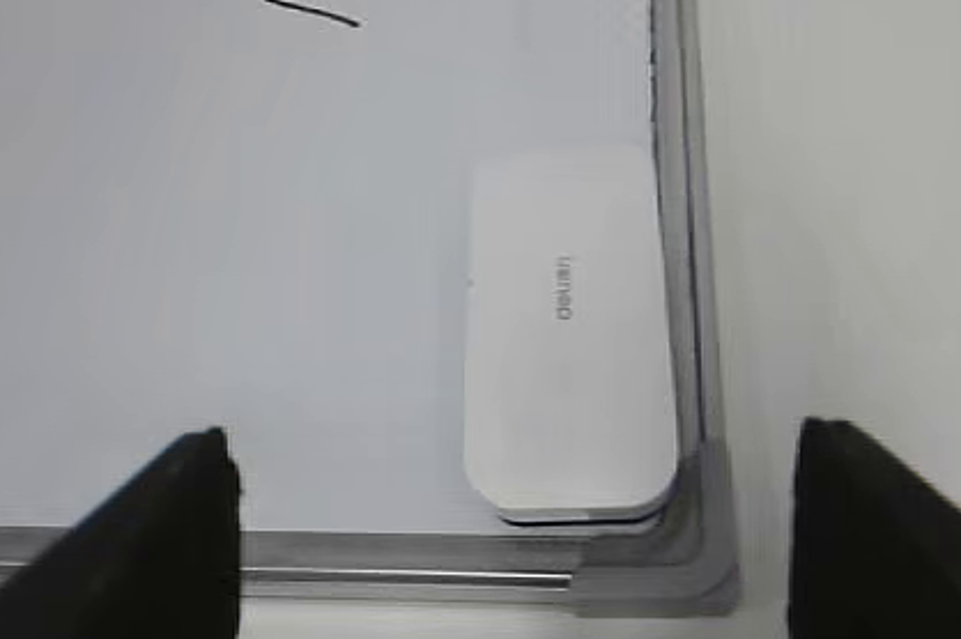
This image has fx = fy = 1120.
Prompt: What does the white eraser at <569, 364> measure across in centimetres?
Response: 6.3

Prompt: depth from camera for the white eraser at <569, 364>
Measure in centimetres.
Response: 34.5

